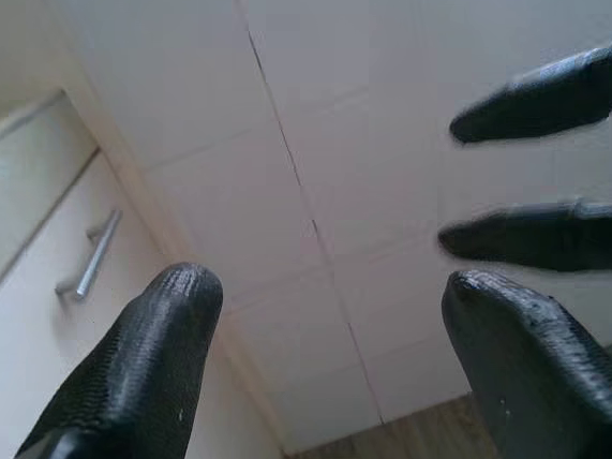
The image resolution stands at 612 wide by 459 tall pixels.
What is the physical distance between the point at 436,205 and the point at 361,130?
7.54 inches

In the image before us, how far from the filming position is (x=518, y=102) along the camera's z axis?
0.17 meters

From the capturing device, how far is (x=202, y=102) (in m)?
0.56

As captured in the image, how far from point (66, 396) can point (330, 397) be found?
0.91m

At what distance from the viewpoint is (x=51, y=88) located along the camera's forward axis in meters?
0.51

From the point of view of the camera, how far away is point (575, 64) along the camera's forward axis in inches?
6.14

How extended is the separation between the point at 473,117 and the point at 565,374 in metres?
0.15

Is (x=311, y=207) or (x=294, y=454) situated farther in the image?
(x=294, y=454)

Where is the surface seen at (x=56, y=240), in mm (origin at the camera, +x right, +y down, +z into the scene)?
(-222, 10, 388)

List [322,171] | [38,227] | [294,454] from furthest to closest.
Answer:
[294,454]
[322,171]
[38,227]

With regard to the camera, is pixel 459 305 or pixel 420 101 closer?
pixel 459 305

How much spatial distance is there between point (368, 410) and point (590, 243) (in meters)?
0.91

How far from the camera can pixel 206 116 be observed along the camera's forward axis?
574mm

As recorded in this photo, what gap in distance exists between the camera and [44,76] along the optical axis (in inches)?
20.27

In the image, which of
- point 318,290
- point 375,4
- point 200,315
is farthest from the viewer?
point 318,290

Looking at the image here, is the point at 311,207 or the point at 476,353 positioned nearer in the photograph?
the point at 476,353

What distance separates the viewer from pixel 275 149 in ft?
2.02

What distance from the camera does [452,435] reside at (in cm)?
89.8

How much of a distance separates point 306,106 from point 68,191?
311 millimetres

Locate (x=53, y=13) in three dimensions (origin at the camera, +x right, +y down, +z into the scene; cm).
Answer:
(-28.0, -23.9, 48.7)

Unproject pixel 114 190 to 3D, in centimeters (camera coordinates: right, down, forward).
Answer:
(-24.0, -4.9, 54.9)

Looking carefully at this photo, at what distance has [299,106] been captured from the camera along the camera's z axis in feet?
1.94

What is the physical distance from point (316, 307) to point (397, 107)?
0.37 m
